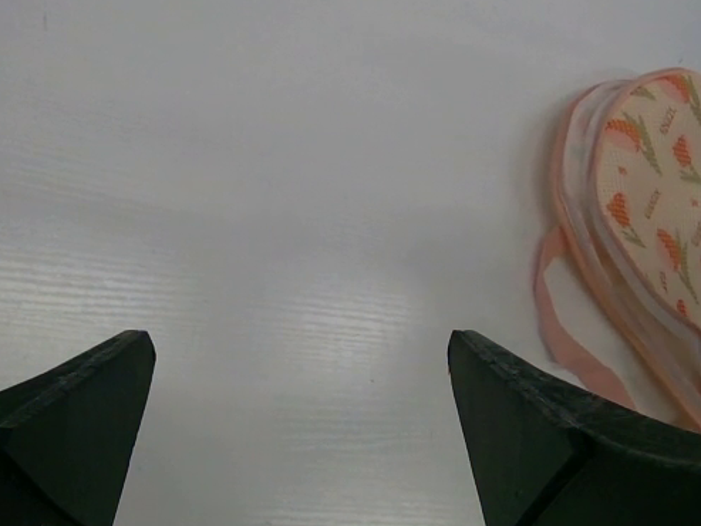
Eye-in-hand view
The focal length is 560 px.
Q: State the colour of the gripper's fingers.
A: The gripper's fingers are black.
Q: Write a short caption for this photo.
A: Two dark gripper fingers reach over a pale surface beside a pouch-like item with a tulip print.
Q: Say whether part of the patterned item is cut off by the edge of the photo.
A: Yes, part of the patterned item is out of the frame.
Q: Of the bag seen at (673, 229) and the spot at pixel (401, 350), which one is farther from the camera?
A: The bag seen at (673, 229) is the farther one.
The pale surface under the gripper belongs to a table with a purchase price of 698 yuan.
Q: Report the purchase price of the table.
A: The table's purchase price is 698 yuan.
